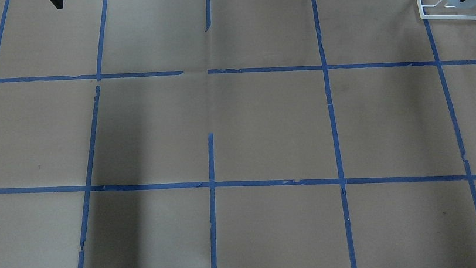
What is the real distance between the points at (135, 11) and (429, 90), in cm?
65.8
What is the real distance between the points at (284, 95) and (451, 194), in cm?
35.4
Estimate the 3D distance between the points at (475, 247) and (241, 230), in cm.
40.8
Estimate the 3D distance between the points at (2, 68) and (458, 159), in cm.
95.6
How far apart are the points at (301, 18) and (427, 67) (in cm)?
28.1
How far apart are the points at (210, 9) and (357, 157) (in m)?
0.450
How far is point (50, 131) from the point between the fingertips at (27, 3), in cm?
36.1
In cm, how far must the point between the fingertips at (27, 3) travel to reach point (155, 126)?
37.0
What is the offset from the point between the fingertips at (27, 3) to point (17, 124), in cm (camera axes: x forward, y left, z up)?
29.7, 14.7, -19.9
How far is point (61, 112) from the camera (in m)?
0.866
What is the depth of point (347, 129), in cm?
81.7
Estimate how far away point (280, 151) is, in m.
0.803
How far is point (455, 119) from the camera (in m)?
0.813
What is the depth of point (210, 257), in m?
0.731
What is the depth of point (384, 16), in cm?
91.0
